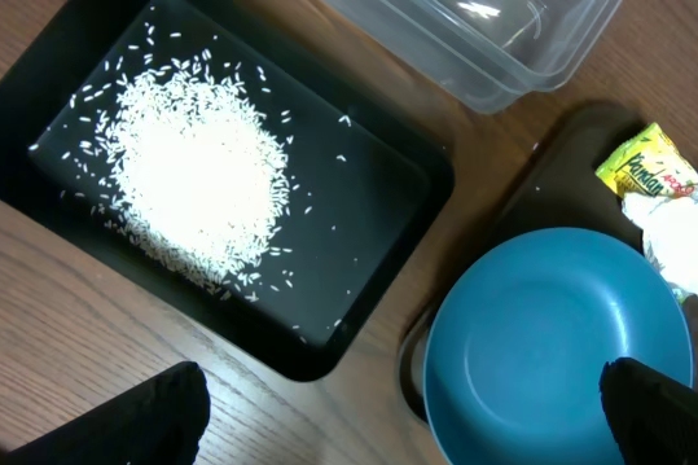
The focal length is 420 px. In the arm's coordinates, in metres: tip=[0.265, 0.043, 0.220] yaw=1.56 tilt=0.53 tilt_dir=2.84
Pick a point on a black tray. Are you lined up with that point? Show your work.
Black tray: at (377, 194)
Going straight down, the gripper lands at: (350, 291)
Offset right in the image ≈ 0.019 m
Offset up in the image ≈ 0.074 m
Image right, in the arm's axes = (cos(yaw), sin(yaw)) = (cos(1.56), sin(1.56)) = (0.011, 1.000)
Image up, in the arm's axes = (-sin(yaw), cos(yaw)) = (-1.000, 0.011)
Move = offset right × image right + offset up × image up = 0.019 × (0.011, 1.000) + 0.074 × (-1.000, 0.011) = (-0.074, 0.020) m
New position = tip + move = (0.265, 0.043) + (-0.074, 0.020) = (0.191, 0.063) m
Distance to move = √((-0.074)² + 0.020²) = 0.077 m
Lined up (within 0.02 m)? 0.077 ≥ 0.02, so no
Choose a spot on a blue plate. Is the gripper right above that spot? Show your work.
Blue plate: at (561, 305)
Going straight down, the gripper lands at: (350, 291)
Offset right in the image ≈ 0.169 m
Offset up in the image ≈ -0.011 m
Image right, in the arm's axes = (cos(yaw), sin(yaw)) = (cos(1.56), sin(1.56)) = (0.011, 1.000)
Image up, in the arm's axes = (-sin(yaw), cos(yaw)) = (-1.000, 0.011)
Move = offset right × image right + offset up × image up = 0.169 × (0.011, 1.000) + (-0.011) × (-1.000, 0.011) = (0.013, 0.169) m
New position = tip + move = (0.265, 0.043) + (0.013, 0.169) = (0.278, 0.212) m
Distance to move = √(0.013² + 0.169²) = 0.169 m
Lined up (within 0.02 m)? 0.169 ≥ 0.02, so no
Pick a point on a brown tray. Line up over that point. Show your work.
Brown tray: at (561, 198)
Going straight down, the gripper lands at: (350, 291)
Offset right in the image ≈ 0.170 m
Offset up in the image ≈ 0.076 m
Image right, in the arm's axes = (cos(yaw), sin(yaw)) = (cos(1.56), sin(1.56)) = (0.011, 1.000)
Image up, in the arm's axes = (-sin(yaw), cos(yaw)) = (-1.000, 0.011)
Move = offset right × image right + offset up × image up = 0.170 × (0.011, 1.000) + 0.076 × (-1.000, 0.011) = (-0.074, 0.171) m
New position = tip + move = (0.265, 0.043) + (-0.074, 0.171) = (0.191, 0.214) m
Distance to move = √((-0.074)² + 0.171²) = 0.186 m
Lined up before moving (within 0.02 m)? 0.186 ≥ 0.02, so no
